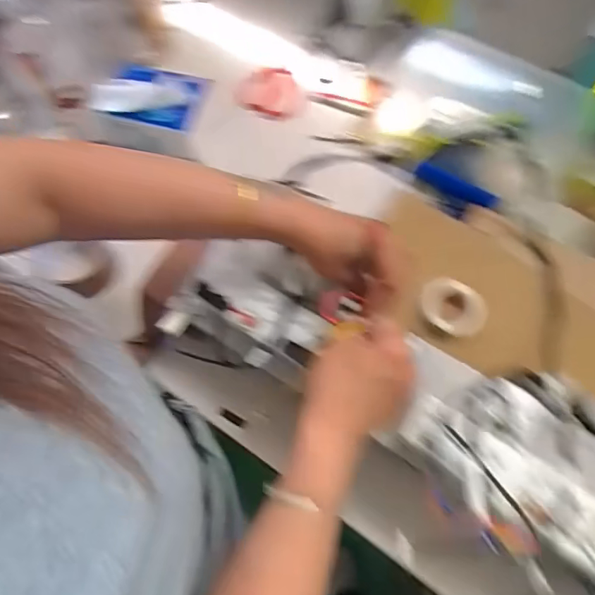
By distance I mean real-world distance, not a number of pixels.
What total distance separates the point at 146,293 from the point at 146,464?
0.30m

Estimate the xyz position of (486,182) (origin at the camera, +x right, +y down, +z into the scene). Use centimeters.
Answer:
(24.9, -15.2, 63.8)

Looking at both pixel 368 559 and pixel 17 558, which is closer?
pixel 17 558

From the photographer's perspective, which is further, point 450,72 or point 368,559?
point 368,559

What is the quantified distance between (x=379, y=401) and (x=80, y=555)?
213 mm

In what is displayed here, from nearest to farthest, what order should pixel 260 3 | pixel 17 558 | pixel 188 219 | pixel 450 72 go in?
pixel 17 558, pixel 188 219, pixel 450 72, pixel 260 3

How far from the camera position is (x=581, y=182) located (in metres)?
0.63

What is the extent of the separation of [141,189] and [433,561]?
0.44m

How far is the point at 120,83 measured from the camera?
0.62 meters

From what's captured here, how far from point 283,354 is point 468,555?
0.26 metres

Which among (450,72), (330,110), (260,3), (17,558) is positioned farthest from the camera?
(260,3)

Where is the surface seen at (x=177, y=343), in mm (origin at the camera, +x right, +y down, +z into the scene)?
(-134, 52, 540)

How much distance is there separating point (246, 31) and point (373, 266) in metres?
0.57

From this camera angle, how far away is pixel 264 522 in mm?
345

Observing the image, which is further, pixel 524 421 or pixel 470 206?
pixel 470 206

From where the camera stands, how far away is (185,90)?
23.78 inches

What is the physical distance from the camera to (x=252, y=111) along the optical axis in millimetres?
696

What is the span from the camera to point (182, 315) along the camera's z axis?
0.50 meters

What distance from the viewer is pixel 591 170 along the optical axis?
0.62 m

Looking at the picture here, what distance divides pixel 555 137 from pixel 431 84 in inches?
6.64

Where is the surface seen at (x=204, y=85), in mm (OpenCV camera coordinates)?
(-118, -269, 613)

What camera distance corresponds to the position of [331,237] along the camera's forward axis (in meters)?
0.41

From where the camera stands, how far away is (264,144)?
0.72 metres
